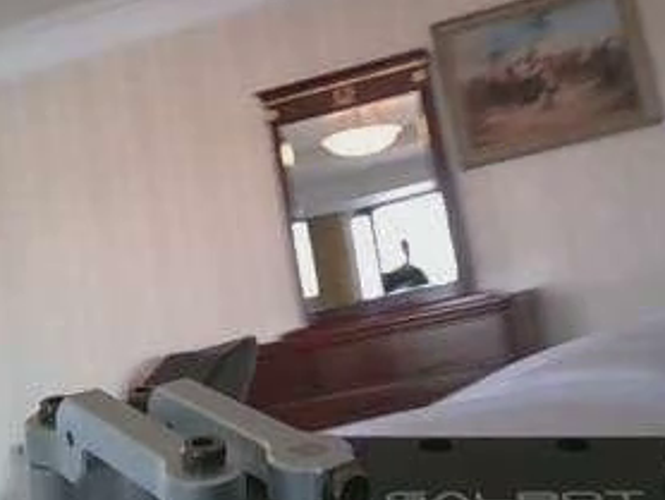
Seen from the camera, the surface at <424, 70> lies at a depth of 12 ft.
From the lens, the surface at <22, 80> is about 14 ft away.
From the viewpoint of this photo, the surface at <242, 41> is 13 ft away.
